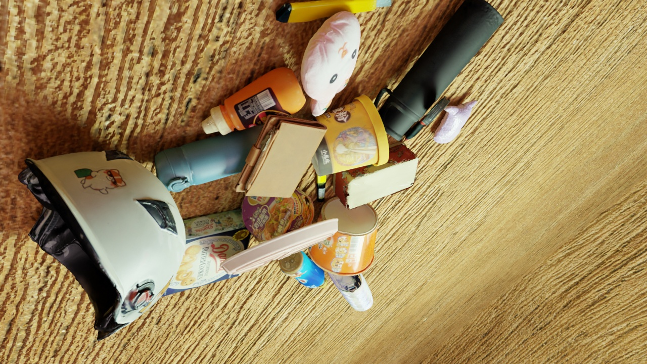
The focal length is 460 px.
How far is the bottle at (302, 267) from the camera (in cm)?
113.3
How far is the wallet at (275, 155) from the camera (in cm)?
68.0
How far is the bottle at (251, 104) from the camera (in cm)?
65.0
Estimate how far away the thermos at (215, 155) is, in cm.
69.4
